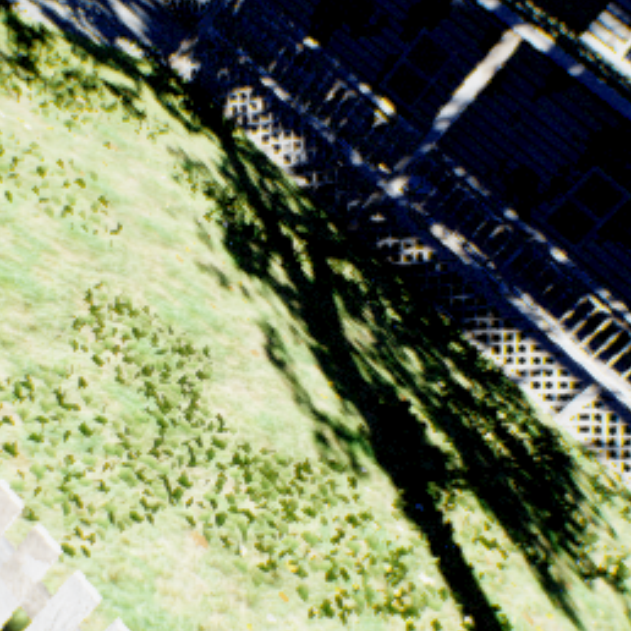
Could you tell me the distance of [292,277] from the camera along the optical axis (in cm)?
1065

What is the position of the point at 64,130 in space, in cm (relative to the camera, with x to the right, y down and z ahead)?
(-304, -218, 923)

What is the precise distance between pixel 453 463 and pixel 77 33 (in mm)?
9481

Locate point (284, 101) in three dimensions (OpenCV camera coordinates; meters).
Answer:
(-0.70, -3.97, 15.23)

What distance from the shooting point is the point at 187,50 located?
15.9 metres

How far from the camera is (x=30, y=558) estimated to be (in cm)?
234

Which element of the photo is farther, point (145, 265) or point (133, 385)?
point (145, 265)

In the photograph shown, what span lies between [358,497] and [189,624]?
276cm

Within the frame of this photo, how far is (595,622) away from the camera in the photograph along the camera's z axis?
839cm

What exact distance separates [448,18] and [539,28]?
5.90m

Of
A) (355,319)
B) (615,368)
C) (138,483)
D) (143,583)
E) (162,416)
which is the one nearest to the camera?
(143,583)

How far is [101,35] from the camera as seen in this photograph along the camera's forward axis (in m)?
14.3

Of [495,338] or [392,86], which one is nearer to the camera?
[495,338]

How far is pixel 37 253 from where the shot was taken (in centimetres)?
650

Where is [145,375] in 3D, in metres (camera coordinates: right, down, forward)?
(-1.39, 0.49, 6.11)

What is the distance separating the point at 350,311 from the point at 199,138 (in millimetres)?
4276

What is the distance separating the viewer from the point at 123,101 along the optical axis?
38.3 ft

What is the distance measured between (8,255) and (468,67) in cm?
1508

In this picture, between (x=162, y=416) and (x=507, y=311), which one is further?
(x=507, y=311)

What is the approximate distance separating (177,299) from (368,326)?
412 centimetres

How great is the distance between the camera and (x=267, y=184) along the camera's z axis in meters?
13.8

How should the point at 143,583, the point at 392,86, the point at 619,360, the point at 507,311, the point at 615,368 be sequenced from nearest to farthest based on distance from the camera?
the point at 143,583, the point at 507,311, the point at 615,368, the point at 619,360, the point at 392,86

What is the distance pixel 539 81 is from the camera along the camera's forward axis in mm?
18627
